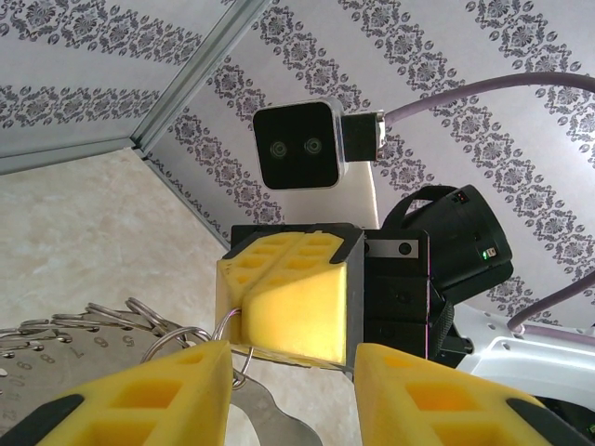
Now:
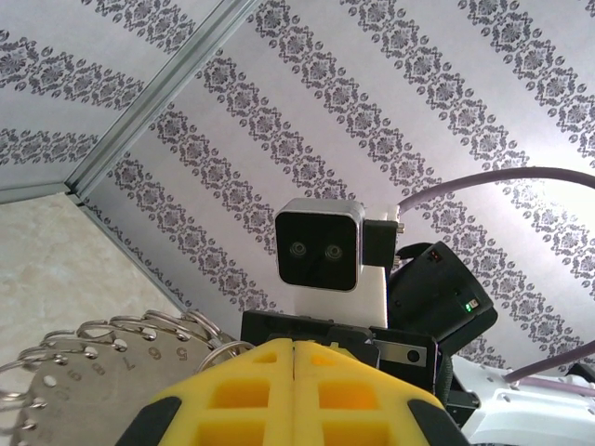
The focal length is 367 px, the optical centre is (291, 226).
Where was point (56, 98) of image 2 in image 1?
[122, 56]
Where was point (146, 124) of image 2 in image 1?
[204, 78]
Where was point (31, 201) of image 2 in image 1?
[103, 155]
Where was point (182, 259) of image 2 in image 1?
[238, 212]
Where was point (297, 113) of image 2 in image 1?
[355, 65]
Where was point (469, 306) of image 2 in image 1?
moved
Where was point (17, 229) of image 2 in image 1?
[93, 182]
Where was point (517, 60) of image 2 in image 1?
out of view
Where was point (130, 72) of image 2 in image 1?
[189, 26]
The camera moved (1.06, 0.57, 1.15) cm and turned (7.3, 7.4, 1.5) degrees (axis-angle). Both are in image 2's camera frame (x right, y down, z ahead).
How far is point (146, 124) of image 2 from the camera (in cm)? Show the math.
In image 1: (204, 78)
Lens distortion: small
With the camera's turn undone = (204, 78) rotated by (-7.3, -7.4, -1.5) degrees = (154, 128)
Parallax in x = 154 - 146 = 8 px, too small to triangulate
Depth ~ 69.6 cm
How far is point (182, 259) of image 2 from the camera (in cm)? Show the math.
In image 1: (238, 212)
Lens distortion: small
With the camera's turn undone = (238, 212) rotated by (-7.3, -7.4, -1.5) degrees = (188, 261)
Parallax in x = 188 - 182 = 6 px, too small to triangulate
Depth ~ 75.4 cm
